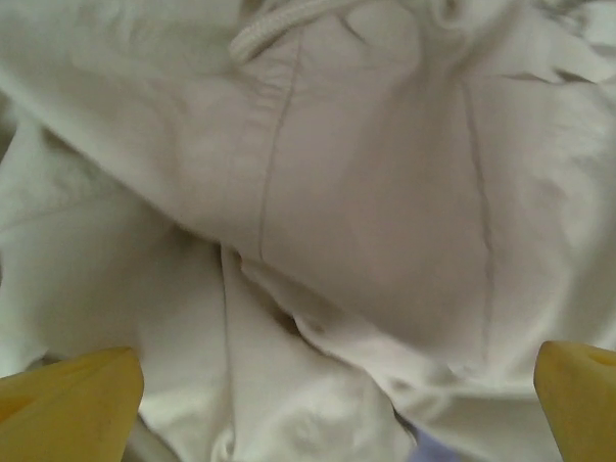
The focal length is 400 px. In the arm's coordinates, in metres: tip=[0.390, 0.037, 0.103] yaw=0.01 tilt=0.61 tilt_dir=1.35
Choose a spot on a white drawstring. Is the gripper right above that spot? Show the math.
White drawstring: at (310, 7)
Going straight down, the gripper lands at: (320, 338)
Gap right in the image ≈ -0.004 m
Gap up in the image ≈ 0.100 m
Image right, in the arm's axes = (cos(yaw), sin(yaw)) = (cos(0.01), sin(0.01)) = (1.000, 0.010)
Image up, in the arm's axes = (-sin(yaw), cos(yaw)) = (-0.010, 1.000)
Move = gap right · image right + gap up · image up = -0.004 · (1.000, 0.010) + 0.100 · (-0.010, 1.000) = (-0.005, 0.100) m
Target = tip + move = (0.390, 0.037) + (-0.005, 0.100) = (0.385, 0.137) m
Length of the move = √((-0.005)² + 0.100²) = 0.100 m
Lined up (within 0.02 m)? 0.100 ≥ 0.02, so no
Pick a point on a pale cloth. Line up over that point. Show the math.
Pale cloth: at (503, 173)
Going straight down, the gripper lands at: (320, 338)
Gap right in the image ≈ 0.063 m
Gap up in the image ≈ 0.053 m
Image right, in the arm's axes = (cos(yaw), sin(yaw)) = (cos(0.01), sin(0.01)) = (1.000, 0.010)
Image up, in the arm's axes = (-sin(yaw), cos(yaw)) = (-0.010, 1.000)
Move = gap right · image right + gap up · image up = 0.063 · (1.000, 0.010) + 0.053 · (-0.010, 1.000) = (0.062, 0.054) m
Target = tip + move = (0.390, 0.037) + (0.062, 0.054) = (0.452, 0.091) m
Length of the move = √(0.062² + 0.054²) = 0.082 m
Lined up to begin with (within 0.02 m)? 0.082 ≥ 0.02, so no
